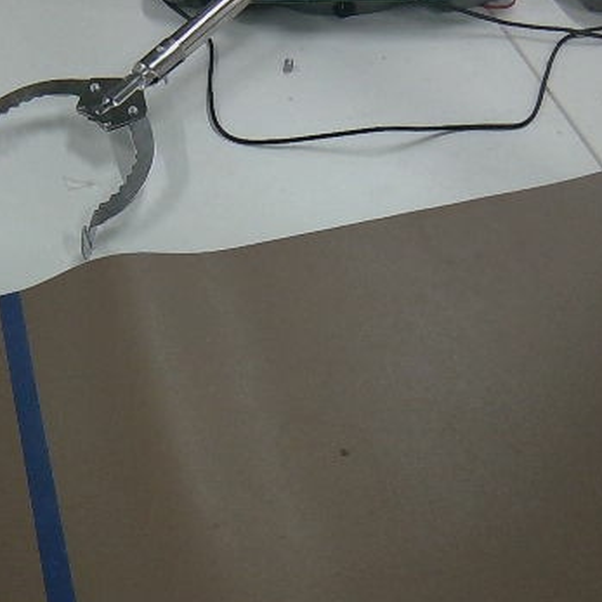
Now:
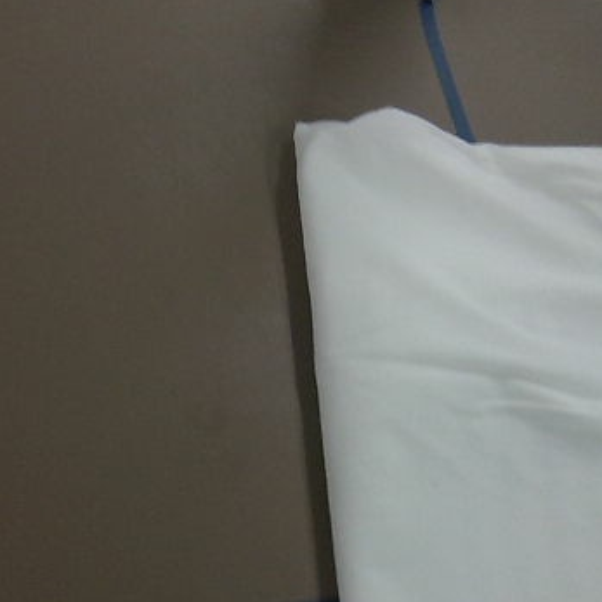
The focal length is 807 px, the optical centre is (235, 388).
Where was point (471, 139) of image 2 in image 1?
out of view
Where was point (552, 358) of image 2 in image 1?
out of view
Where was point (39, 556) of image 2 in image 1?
out of view
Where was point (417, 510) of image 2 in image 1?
out of view
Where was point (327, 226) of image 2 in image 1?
out of view
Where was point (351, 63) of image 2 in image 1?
out of view
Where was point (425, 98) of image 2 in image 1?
out of view
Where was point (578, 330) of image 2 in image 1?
out of view
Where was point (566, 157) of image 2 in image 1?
out of view
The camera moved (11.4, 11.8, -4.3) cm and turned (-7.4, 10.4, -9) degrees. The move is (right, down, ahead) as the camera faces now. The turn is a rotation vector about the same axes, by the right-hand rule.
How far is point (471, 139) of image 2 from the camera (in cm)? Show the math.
In image 1: out of view, so can't triangulate
Estimated depth: about 45.4 cm
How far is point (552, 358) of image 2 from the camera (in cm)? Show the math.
In image 1: out of view, so can't triangulate
Estimated depth: about 40.8 cm
